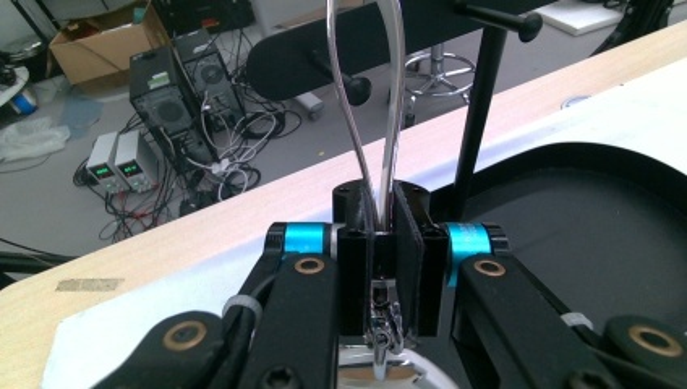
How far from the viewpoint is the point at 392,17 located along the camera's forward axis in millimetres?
89

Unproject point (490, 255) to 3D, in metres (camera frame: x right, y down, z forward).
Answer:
(0.030, 0.013, 0.073)

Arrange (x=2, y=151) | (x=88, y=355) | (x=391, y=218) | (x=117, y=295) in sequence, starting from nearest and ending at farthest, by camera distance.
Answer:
(x=391, y=218), (x=88, y=355), (x=117, y=295), (x=2, y=151)

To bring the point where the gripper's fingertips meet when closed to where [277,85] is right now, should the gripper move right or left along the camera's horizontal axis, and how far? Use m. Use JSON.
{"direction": "left", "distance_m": 0.036}

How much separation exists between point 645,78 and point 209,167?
135.9 centimetres

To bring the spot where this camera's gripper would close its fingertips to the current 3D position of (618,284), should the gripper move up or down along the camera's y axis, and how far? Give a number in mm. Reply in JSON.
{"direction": "down", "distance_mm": 54}

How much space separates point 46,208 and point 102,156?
1.321ft

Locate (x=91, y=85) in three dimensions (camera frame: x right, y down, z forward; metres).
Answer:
(-1.549, -0.673, 2.142)

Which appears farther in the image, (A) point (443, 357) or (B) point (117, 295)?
(B) point (117, 295)

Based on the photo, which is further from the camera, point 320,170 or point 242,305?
point 320,170

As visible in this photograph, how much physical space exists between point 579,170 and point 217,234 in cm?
33.9

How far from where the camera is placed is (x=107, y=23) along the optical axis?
2113 mm

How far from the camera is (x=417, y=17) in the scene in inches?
5.64

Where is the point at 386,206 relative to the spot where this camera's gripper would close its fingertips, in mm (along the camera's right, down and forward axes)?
(3, -4, -12)

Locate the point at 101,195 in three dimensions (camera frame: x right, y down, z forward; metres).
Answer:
(-1.045, 0.003, 1.505)

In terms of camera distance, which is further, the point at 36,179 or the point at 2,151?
the point at 2,151

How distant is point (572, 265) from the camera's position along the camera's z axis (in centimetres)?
25.2

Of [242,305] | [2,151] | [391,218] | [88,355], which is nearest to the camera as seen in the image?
[242,305]

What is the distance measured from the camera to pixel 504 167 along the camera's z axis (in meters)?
0.298

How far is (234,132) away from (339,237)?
162.4cm

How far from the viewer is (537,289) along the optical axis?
0.062m

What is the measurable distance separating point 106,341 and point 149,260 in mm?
86

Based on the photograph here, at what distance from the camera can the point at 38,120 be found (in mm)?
2034

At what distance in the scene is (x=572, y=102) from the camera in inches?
16.17

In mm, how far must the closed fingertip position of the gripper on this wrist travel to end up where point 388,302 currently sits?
28

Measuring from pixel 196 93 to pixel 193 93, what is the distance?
5.3cm

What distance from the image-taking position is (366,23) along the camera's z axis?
5.51 inches
